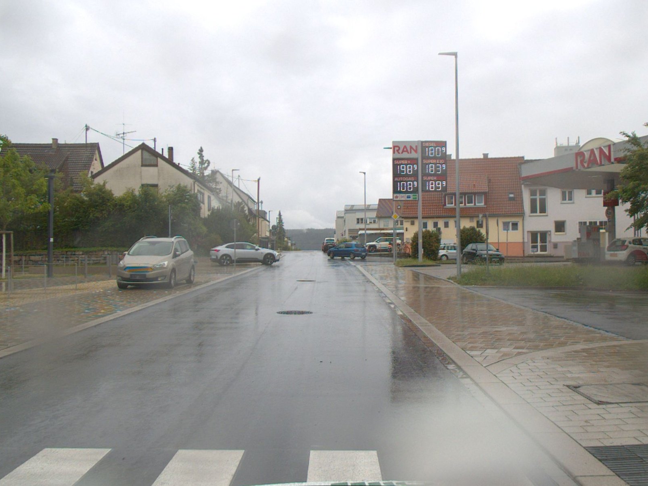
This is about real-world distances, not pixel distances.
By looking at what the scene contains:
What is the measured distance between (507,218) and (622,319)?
5326 centimetres

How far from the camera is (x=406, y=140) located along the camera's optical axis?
41.1 m

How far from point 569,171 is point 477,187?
31.2 meters

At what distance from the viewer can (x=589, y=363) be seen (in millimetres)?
7945

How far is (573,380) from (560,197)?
59.0 meters

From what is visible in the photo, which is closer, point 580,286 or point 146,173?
point 580,286

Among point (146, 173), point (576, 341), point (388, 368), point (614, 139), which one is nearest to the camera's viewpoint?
point (388, 368)

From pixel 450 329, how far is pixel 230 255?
3453 centimetres

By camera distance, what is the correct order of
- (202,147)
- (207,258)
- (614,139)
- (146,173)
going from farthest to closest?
(202,147) → (146,173) → (207,258) → (614,139)

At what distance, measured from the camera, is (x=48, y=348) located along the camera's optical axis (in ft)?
31.8

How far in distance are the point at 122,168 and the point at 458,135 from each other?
41.1 m

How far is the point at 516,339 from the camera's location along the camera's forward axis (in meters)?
10.1

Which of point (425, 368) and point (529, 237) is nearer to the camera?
point (425, 368)

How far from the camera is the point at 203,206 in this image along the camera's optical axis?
66008mm

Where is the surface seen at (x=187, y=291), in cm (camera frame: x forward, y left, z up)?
(2003, 414, -140)

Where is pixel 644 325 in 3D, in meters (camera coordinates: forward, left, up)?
(11.21, -5.59, -1.37)

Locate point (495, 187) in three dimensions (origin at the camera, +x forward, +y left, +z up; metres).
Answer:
(65.35, -17.33, 5.33)

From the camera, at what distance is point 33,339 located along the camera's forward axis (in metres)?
10.4

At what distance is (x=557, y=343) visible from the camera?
31.3 ft

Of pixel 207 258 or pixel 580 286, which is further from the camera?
pixel 207 258

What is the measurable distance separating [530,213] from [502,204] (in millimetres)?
2775

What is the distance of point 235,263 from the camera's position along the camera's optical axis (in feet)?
122

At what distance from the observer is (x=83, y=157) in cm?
6869
